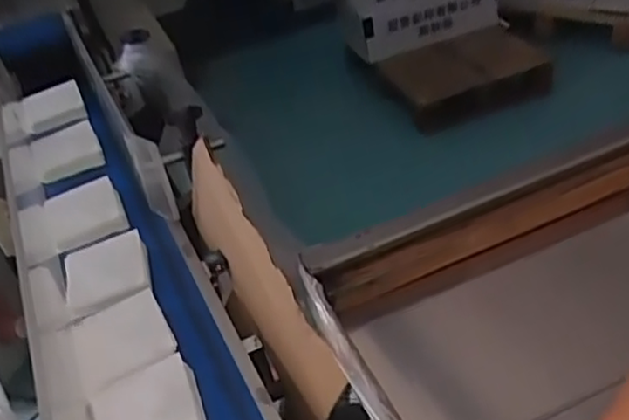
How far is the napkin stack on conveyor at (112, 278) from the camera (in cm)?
78.9
